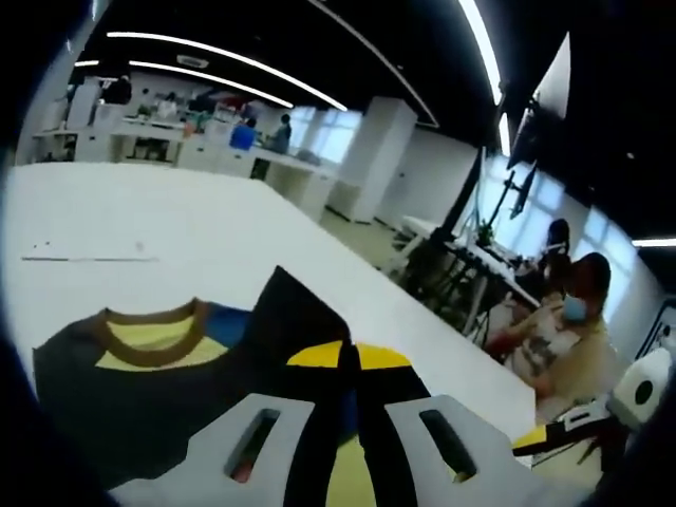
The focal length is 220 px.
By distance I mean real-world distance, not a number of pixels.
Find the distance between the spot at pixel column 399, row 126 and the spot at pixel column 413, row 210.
176.2cm

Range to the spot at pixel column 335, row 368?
8.3cm

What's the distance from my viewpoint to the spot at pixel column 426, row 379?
25.2cm

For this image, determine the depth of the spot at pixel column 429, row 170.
429.0cm

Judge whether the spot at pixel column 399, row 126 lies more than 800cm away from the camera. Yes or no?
no

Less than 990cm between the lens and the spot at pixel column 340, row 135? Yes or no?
yes

